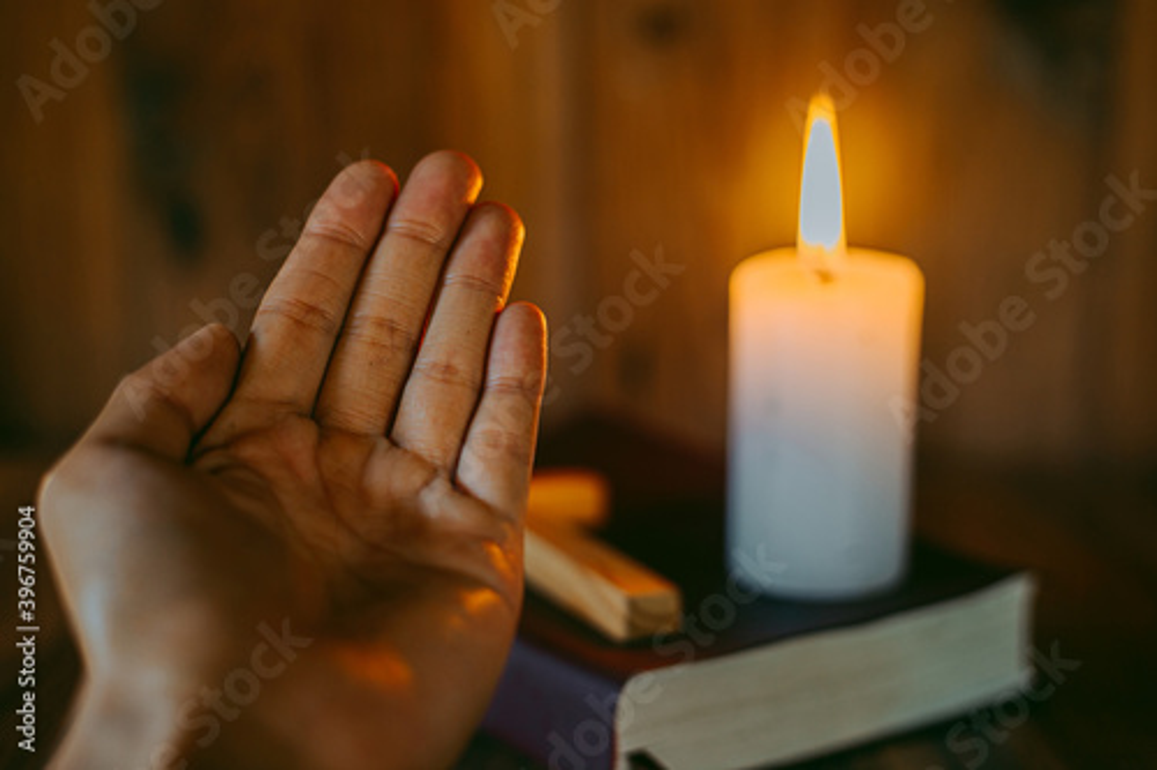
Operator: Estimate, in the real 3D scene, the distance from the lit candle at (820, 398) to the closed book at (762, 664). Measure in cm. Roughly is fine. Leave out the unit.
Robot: 10
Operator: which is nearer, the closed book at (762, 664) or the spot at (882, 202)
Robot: closed book at (762, 664)
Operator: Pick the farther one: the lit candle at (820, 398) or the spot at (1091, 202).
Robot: spot at (1091, 202)
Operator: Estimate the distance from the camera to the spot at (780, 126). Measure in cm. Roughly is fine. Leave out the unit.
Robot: 91
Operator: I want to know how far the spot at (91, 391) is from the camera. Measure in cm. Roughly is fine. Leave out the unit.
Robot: 86
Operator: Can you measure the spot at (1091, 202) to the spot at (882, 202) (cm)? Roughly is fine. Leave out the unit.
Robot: 9
